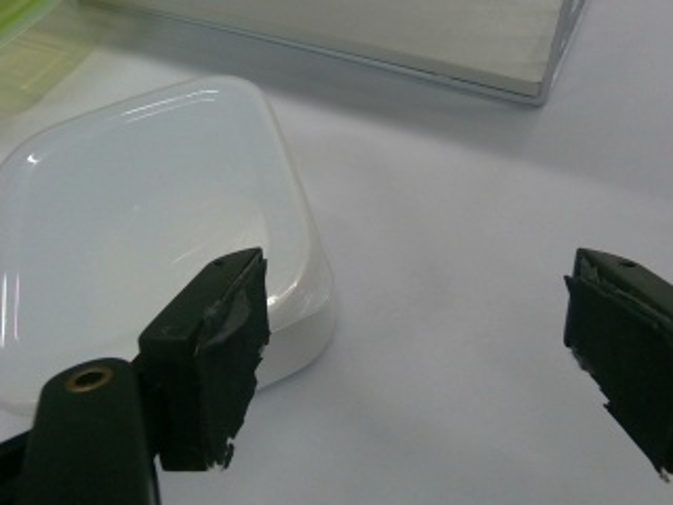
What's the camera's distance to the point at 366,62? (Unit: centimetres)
The point at 366,62 appears at a camera distance of 28.2 centimetres.
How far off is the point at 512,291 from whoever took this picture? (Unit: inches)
From the viewpoint of this photo, the point at 512,291 is 7.7 inches away.
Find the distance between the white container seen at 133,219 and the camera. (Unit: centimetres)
Looking through the camera, the white container seen at 133,219 is about 16.5 centimetres away.
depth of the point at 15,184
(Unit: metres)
The camera is separated from the point at 15,184 by 0.187 metres.
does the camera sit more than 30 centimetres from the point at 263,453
No
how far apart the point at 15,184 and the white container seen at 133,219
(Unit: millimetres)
Measured in 3D, the distance from the point at 15,184 to the white container seen at 133,219 is 59 millimetres.
